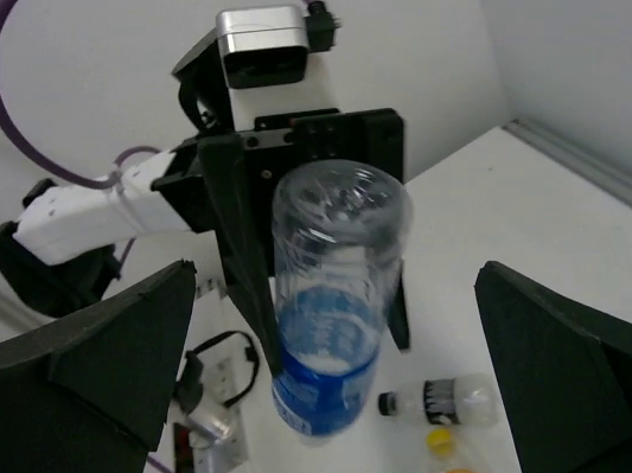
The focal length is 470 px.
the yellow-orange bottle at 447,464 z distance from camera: 0.568 m
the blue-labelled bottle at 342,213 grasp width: 0.057 m
